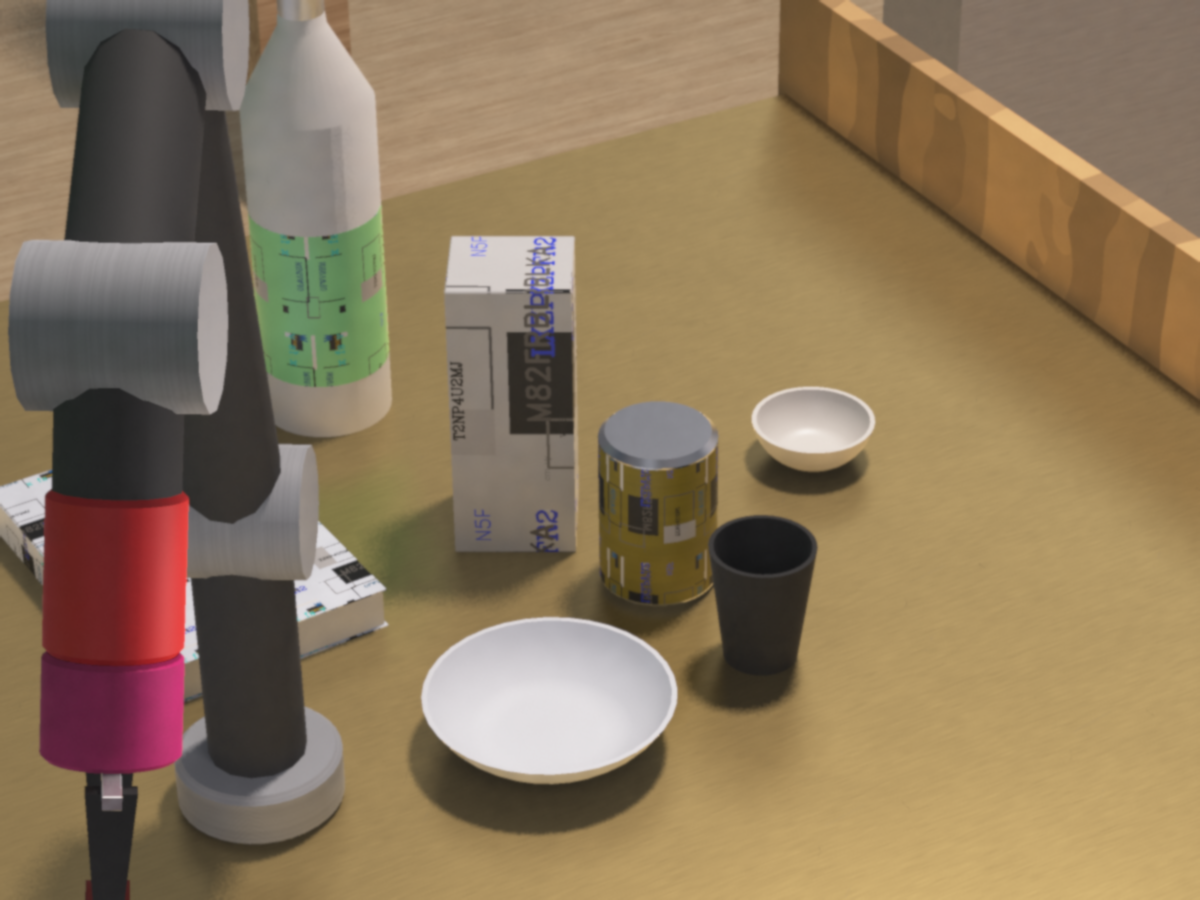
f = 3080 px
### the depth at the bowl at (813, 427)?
Around 6.8 feet.

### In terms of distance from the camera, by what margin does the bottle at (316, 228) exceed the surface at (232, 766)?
Around 0.9 feet.

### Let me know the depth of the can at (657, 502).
Around 6.1 feet.

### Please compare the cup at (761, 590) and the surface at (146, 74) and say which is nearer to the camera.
The surface at (146, 74).

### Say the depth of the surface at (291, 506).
Around 5.3 feet.

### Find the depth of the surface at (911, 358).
Around 7.1 feet.

